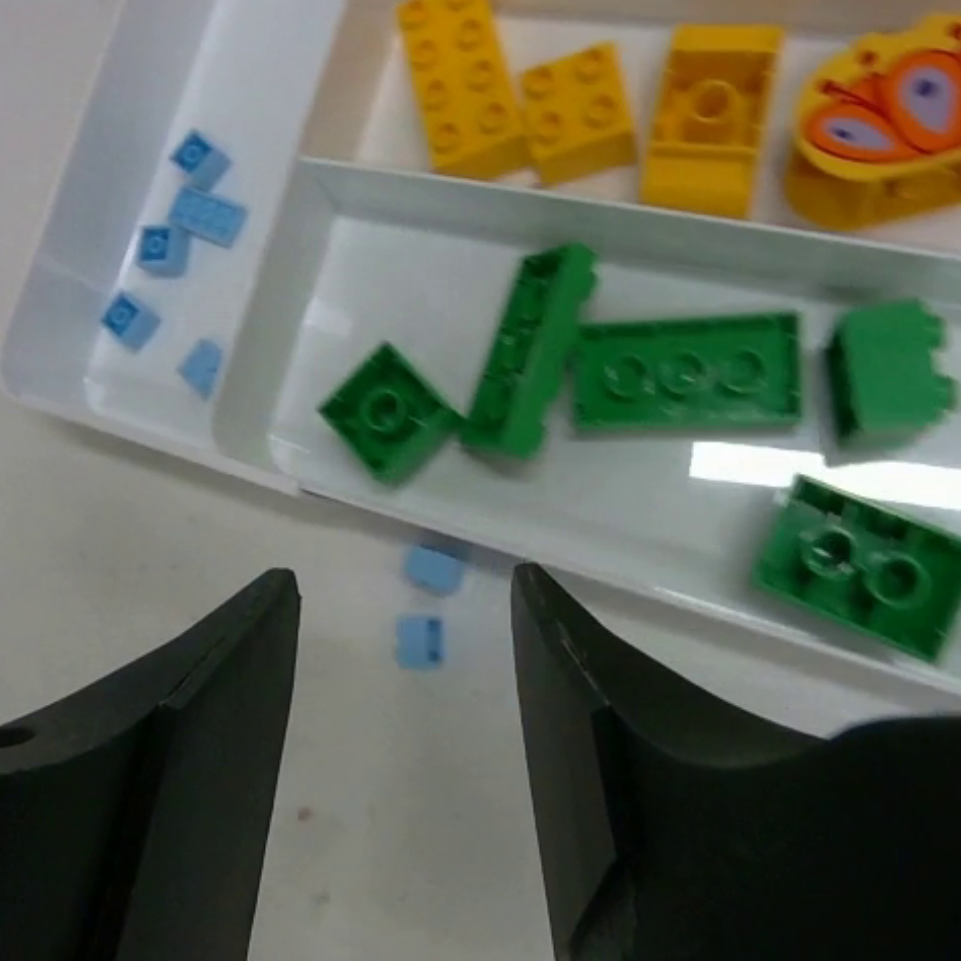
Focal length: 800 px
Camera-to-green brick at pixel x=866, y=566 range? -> The green brick at pixel x=866, y=566 is at a depth of 20.3cm.
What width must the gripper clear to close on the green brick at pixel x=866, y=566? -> The true width of the green brick at pixel x=866, y=566 is 3.1cm.
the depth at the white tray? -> From where the picture was taken, the white tray is about 28.3cm away.
